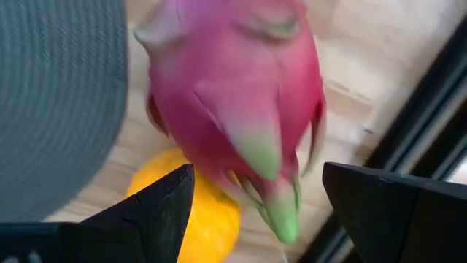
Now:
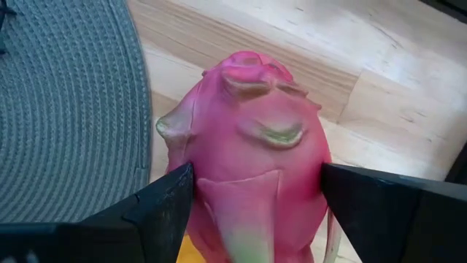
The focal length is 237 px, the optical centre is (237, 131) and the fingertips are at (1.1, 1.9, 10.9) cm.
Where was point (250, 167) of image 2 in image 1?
[250, 65]
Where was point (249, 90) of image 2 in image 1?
out of view
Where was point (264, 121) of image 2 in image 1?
[261, 12]
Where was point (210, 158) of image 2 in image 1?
[206, 59]
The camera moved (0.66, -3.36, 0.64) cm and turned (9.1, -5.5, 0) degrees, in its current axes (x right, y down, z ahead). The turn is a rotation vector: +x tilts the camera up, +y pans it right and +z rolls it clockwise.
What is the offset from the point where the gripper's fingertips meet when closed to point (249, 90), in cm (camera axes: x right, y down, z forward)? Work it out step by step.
In image 1: out of view, so can't triangulate
Depth by eye ~ 9.7 cm
Right of the camera = (x - centre x) * depth / focal length = (249 - 237) * 9.7 / 237 = 0.5 cm
Down from the camera = (y - centre y) * depth / focal length = (90 - 131) * 9.7 / 237 = -1.7 cm
Offset = (right, down, depth) - fingertips = (0.5, -1.7, 9.7) - (1.1, 1.9, 10.9) = (-0.6, -3.6, -1.2) cm
Between the fingers? no
